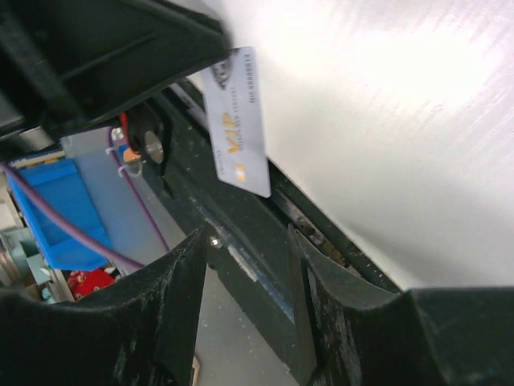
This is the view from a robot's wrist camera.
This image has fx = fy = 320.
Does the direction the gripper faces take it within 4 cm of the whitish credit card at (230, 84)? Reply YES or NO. YES
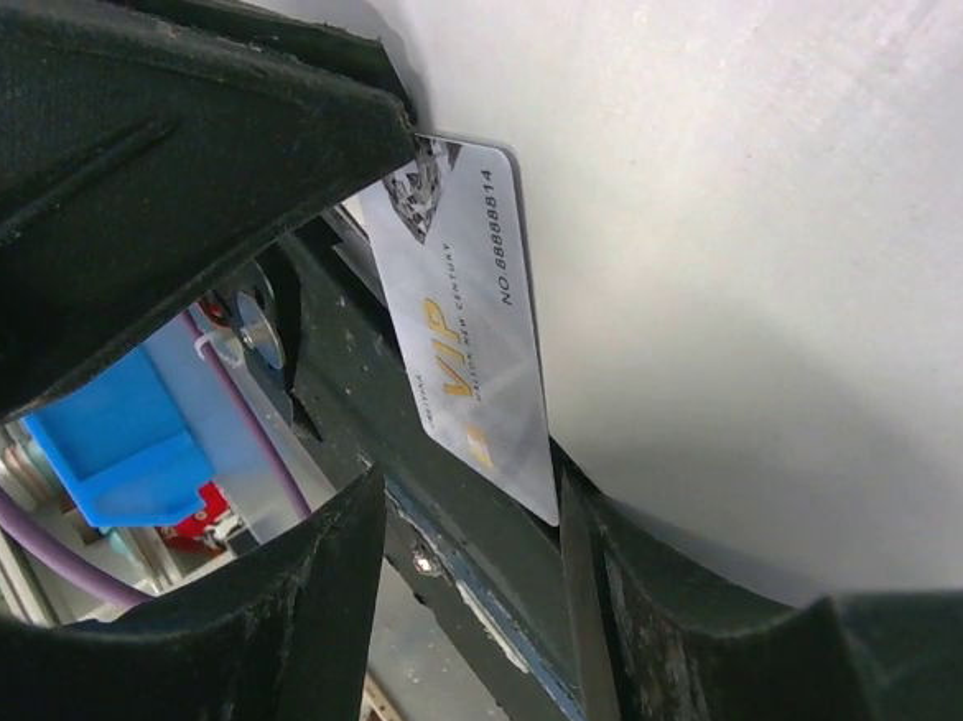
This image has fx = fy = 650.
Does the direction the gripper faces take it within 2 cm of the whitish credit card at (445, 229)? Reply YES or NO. NO
